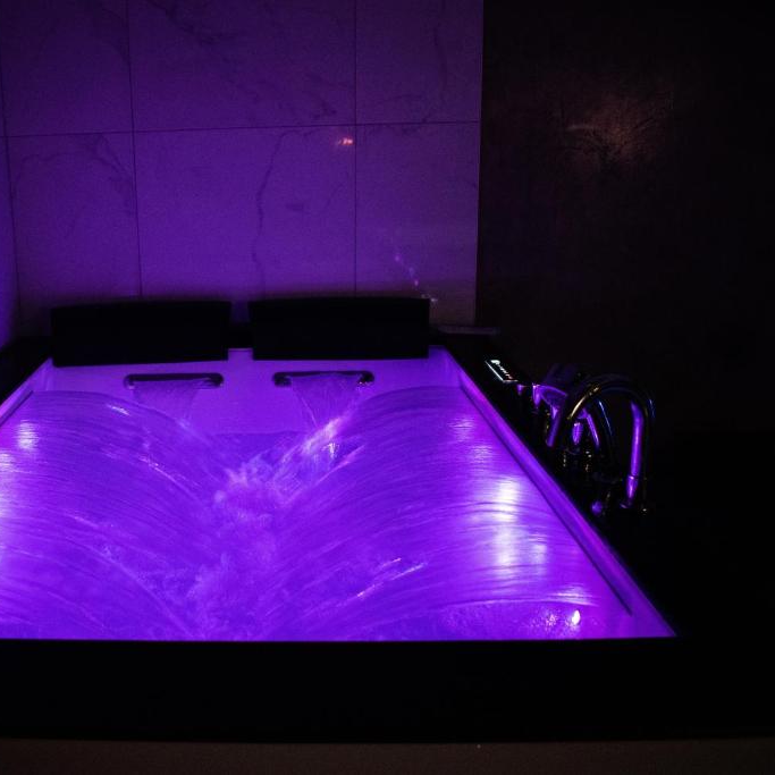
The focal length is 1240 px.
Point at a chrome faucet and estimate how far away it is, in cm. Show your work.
Position in the image: (596, 415)
Endpoints: (580, 382), (643, 506)
Span in the image = √((643 − 580)² + (506 − 382)²) = 139 px
Physical span ≈ 19.4 cm
Depth = focal length × physical span ÷ span in the image = 1240 × 19.4 ÷ 139 = 173.1 cm
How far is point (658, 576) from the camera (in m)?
1.58
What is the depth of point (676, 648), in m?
1.44
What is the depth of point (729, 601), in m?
1.52
